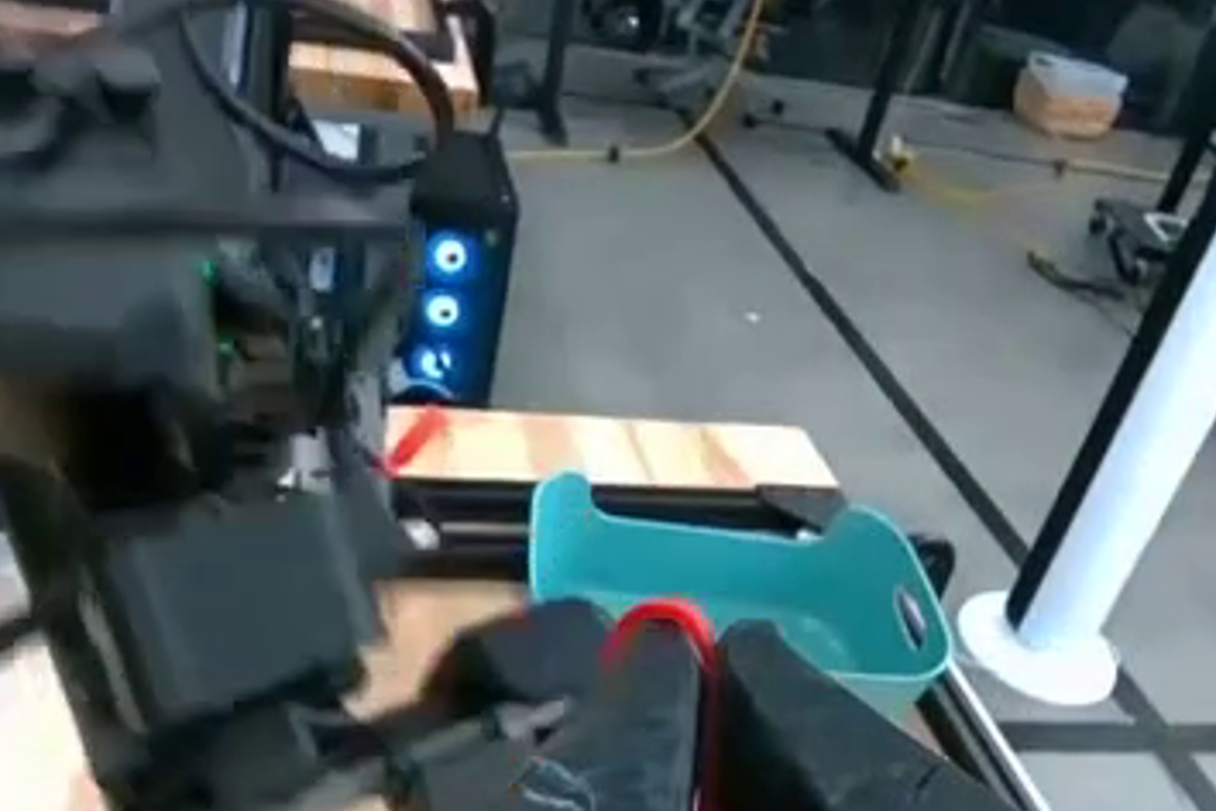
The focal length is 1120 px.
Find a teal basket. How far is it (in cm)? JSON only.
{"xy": [836, 585], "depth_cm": 62.6}
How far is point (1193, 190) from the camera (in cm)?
416.0
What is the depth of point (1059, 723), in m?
1.880
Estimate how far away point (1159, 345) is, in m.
1.701
